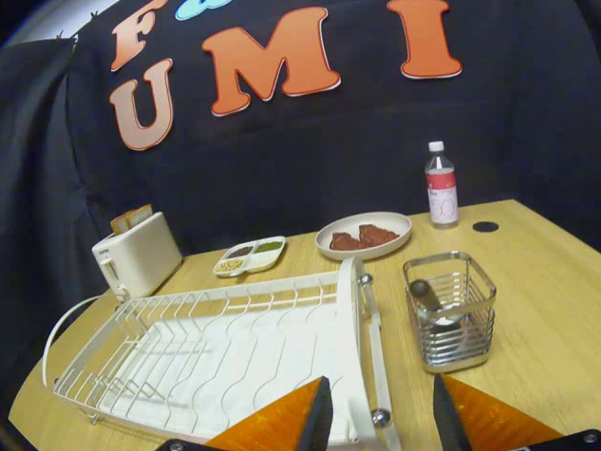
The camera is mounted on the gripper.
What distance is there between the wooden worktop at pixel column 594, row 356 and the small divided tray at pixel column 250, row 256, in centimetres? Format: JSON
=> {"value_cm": 61.6}
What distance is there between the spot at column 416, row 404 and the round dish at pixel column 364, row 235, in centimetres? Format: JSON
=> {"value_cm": 40.5}
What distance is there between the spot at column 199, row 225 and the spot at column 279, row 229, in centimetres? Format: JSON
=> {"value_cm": 24.1}
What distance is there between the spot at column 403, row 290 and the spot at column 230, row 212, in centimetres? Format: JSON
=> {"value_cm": 55.7}
